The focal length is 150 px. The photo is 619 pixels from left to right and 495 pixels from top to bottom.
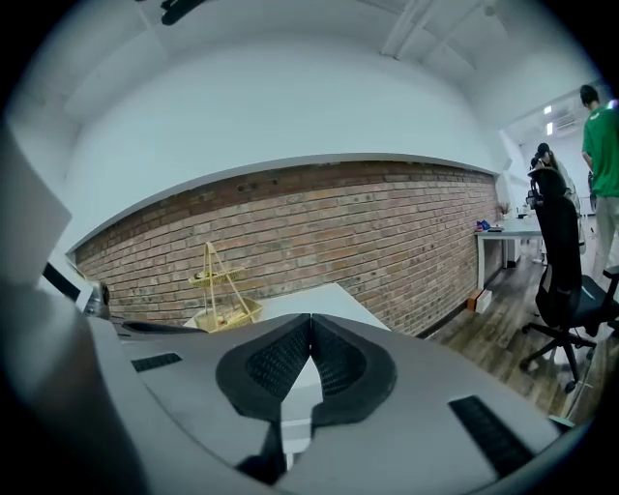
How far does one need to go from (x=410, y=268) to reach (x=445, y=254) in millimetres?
433

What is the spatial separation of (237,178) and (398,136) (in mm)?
1051

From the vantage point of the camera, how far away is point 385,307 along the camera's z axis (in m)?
0.872

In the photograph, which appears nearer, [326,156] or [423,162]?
[326,156]

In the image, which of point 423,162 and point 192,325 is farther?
point 423,162

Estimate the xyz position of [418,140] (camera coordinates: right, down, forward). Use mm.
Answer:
(769, -734, 776)

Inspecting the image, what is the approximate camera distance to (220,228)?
735 millimetres

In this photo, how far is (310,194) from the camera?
80.3 centimetres

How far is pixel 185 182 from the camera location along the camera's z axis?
58.3cm

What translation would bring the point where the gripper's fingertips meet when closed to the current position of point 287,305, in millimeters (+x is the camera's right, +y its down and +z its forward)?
(-98, 232, 536)

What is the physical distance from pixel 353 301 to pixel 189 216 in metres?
0.978

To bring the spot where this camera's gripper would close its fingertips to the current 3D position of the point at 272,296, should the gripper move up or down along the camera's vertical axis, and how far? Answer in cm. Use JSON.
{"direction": "down", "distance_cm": 24.1}

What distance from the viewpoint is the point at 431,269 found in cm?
93.6

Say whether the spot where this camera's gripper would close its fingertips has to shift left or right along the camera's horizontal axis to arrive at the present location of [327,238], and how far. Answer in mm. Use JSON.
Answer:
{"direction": "right", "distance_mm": 101}

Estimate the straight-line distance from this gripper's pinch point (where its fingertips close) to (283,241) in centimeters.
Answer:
69.2

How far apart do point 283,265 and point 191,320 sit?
22.36 inches

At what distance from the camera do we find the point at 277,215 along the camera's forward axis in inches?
30.62

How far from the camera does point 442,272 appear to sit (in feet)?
3.143

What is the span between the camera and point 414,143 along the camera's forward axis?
30.32 inches

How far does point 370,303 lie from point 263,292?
2.160ft

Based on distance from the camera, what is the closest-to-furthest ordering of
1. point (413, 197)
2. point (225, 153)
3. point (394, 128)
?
point (225, 153)
point (394, 128)
point (413, 197)

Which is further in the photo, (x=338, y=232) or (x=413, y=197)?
(x=413, y=197)

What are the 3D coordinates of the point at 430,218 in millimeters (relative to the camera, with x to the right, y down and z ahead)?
(925, -195, 933)

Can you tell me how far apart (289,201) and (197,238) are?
0.570m

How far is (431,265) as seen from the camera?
0.935 meters

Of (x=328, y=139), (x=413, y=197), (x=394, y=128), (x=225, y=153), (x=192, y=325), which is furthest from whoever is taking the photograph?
(x=413, y=197)

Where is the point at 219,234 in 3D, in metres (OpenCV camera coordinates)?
(-0.506, -0.049, 0.734)
